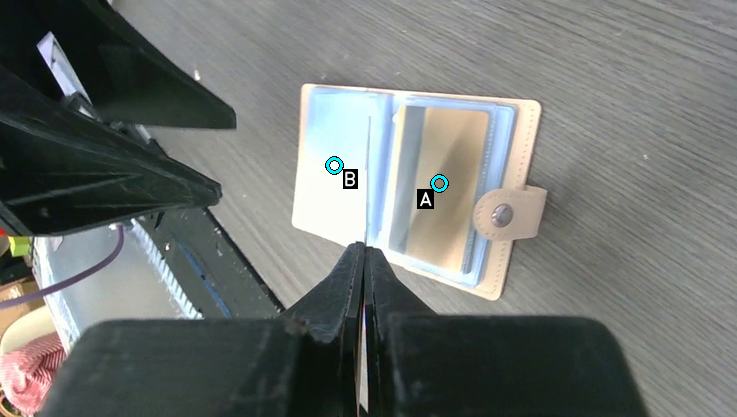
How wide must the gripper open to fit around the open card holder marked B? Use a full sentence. The open card holder marked B is roughly 104 mm across.
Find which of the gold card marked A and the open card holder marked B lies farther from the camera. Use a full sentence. Of the pair the gold card marked A and the open card holder marked B, the one farther out is the open card holder.
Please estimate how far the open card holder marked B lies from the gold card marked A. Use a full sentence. The gold card marked A lies at a distance from the open card holder marked B of about 75 mm.
